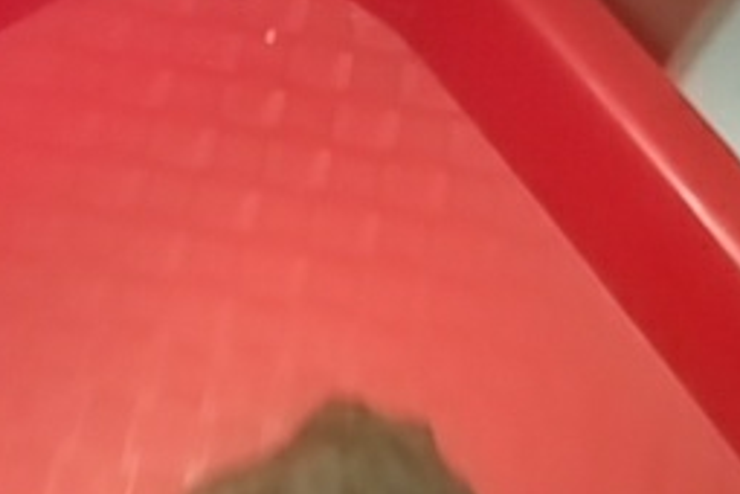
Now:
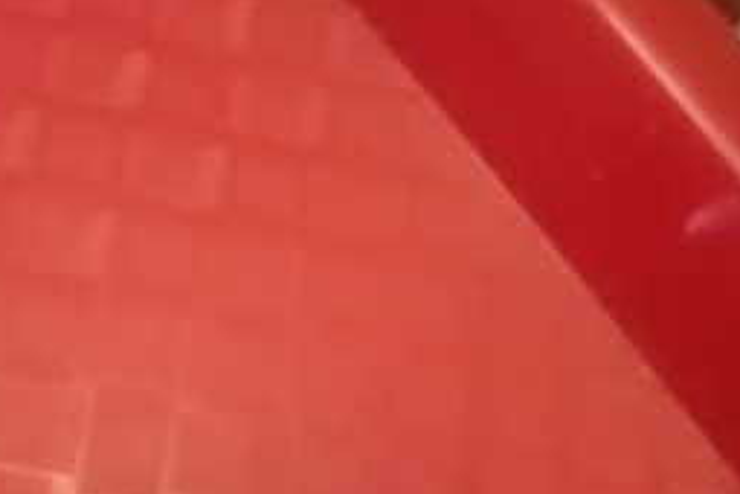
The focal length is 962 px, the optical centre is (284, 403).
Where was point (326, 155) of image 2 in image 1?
[396, 155]
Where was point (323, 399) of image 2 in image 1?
[385, 308]
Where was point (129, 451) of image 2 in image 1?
[263, 335]
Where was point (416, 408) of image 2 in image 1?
[446, 315]
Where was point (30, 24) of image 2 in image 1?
[211, 76]
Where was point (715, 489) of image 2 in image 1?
[654, 376]
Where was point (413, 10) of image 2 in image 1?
[456, 58]
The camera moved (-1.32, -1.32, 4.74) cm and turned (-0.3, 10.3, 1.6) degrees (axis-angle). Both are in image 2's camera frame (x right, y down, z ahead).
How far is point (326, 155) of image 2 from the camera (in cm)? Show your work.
Match in image 1: (396, 155)
Lens distortion: small
With the camera's turn undone = (396, 155) rotated by (0.3, -10.3, -1.6) degrees = (216, 150)
Parallax in x = 216 - 326 = -110 px
Pixels from centre = 216 - 284 = -68 px
Depth = (focal length * move right - pixels from centre * move ahead) / parallax = (962 * (-1.32) - (-68) * 4.74) / (-110) = (-1269.84 - (-322.32)) / (-110) = -947.52 / (-110) = 8.6 cm
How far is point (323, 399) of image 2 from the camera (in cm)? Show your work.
Match in image 1: (385, 308)
Lens distortion: small
With the camera's turn undone = (385, 308) rotated by (0.3, -10.3, -1.6) degrees = (209, 303)
Parallax in x = 209 - 323 = -114 px
Pixels from centre = 209 - 284 = -75 px
Depth = (focal length * move right - pixels from centre * move ahead) / parallax = (962 * (-1.32) - (-75) * 4.74) / (-114) = (-1269.84 - (-355.5)) / (-114) = -914.34 / (-114) = 8.0 cm
